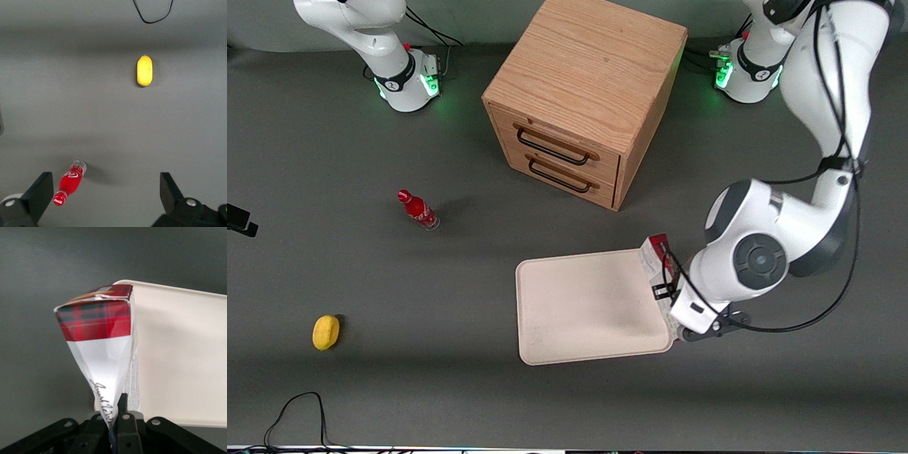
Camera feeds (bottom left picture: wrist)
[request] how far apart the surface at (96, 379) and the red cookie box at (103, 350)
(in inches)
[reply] 0.7
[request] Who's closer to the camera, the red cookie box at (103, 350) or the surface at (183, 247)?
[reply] red cookie box at (103, 350)
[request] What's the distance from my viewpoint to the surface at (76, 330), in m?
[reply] 0.097
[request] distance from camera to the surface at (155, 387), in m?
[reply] 0.347
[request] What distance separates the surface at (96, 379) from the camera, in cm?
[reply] 10.5
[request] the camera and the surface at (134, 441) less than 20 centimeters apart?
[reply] yep
